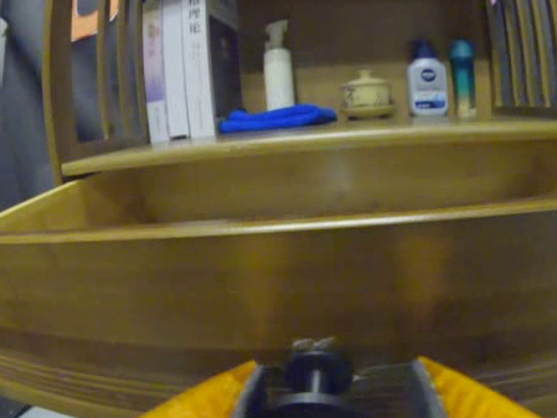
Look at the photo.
In this picture, how far from the camera is the spot at pixel [409, 290]? 12.7 cm.
Find the distance between the spot at pixel [112, 263] and the camera. 14.2 cm.
Which one is farther, camera-wise: the spot at pixel [29, 146] or the spot at pixel [213, 72]? The spot at pixel [29, 146].
Estimate depth: the spot at pixel [176, 106]. 51.7 cm.
What's the depth of the spot at pixel [381, 135] in this frame? 29.1 cm.
